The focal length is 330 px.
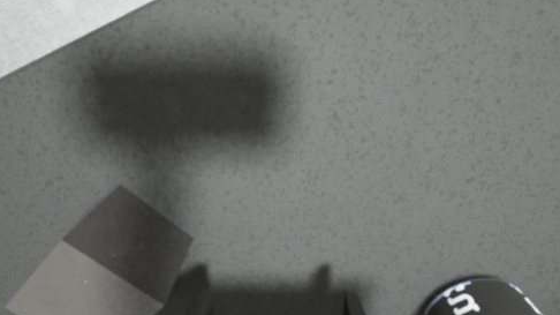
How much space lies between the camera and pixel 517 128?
0.427 ft

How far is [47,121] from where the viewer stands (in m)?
0.132

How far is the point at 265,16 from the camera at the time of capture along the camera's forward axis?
11.7 centimetres

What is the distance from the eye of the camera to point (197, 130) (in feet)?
0.435

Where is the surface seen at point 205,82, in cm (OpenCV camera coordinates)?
(-2.8, -2.9, 12.6)

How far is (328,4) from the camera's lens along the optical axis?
115 mm

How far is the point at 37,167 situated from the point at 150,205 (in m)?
0.049

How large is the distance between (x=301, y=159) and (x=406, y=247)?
0.067 meters

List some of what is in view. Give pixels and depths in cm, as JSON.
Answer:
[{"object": "cube", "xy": [105, 276], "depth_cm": 11.0}]

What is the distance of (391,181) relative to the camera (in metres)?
0.140

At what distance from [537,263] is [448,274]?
4.2 centimetres

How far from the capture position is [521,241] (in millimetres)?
150

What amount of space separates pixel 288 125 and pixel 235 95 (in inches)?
0.94

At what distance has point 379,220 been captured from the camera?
147mm

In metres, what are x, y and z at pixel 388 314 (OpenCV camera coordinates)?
(0.057, 0.082, 0.168)
